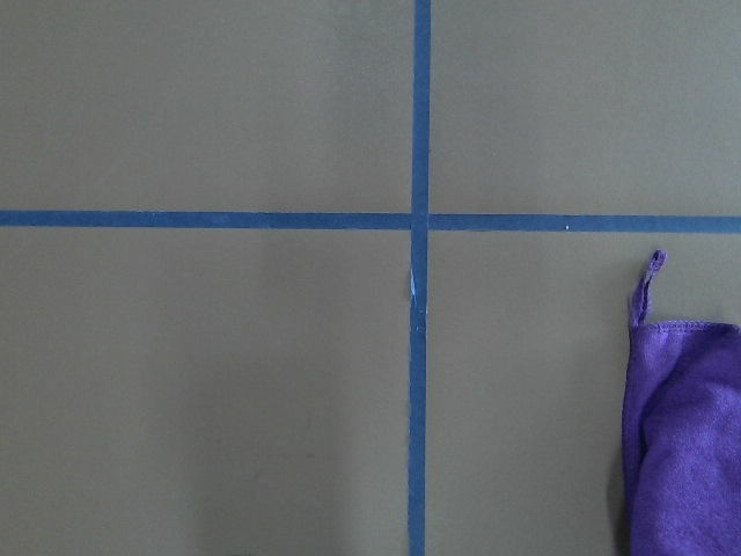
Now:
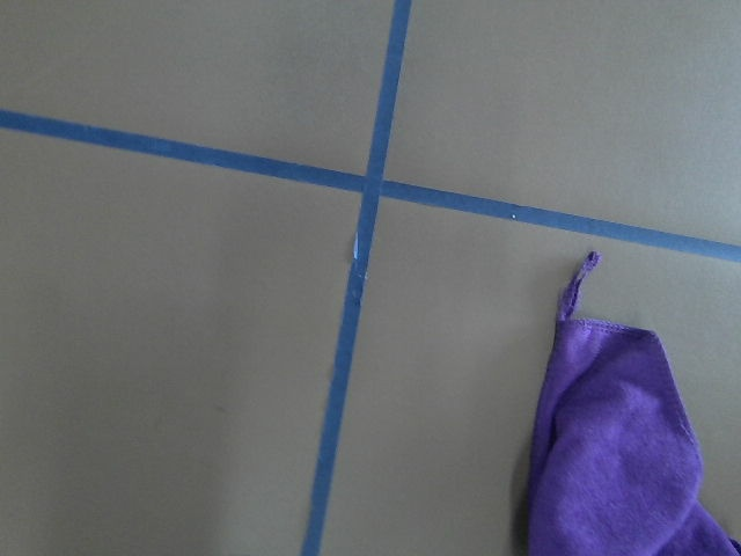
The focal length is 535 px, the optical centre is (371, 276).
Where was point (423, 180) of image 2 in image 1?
[469, 207]
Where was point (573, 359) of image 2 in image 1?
[653, 365]
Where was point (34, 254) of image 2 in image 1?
[125, 335]
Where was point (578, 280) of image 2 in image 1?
[646, 283]
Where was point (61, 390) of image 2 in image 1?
[166, 455]
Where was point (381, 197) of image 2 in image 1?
[430, 231]
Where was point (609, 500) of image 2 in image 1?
[712, 510]
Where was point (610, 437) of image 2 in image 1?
[704, 444]
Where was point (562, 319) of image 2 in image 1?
[635, 324]
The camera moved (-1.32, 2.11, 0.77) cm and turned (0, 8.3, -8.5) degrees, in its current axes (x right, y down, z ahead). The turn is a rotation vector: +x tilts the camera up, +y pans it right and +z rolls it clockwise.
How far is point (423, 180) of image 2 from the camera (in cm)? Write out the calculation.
In image 1: (469, 207)
Lens distortion: small
With the camera's turn undone = (469, 207) rotated by (0, -8.3, 8.5) degrees = (400, 217)
Shift in y = 217 - 180 = 37 px
Pixels from centre = 217 - 276 = -59 px
Depth = (focal length * move down - pixels from centre * move ahead) / shift = (535 * 2.11 - (-59) * 0.77) / 37 = (1128.85 - (-45.43)) / 37 = 1174.28 / 37 = 31.7 cm
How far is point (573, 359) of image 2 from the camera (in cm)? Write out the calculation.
In image 1: (653, 365)
Lens distortion: small
With the camera's turn undone = (653, 365) rotated by (0, -8.3, 8.5) degrees = (546, 392)
Shift in y = 392 - 359 = 33 px
Pixels from centre = 392 - 276 = 116 px
Depth = (focal length * move down - pixels from centre * move ahead) / shift = (535 * 2.11 - 116 * 0.77) / 33 = (1128.85 - 89.32) / 33 = 1039.53 / 33 = 31.5 cm
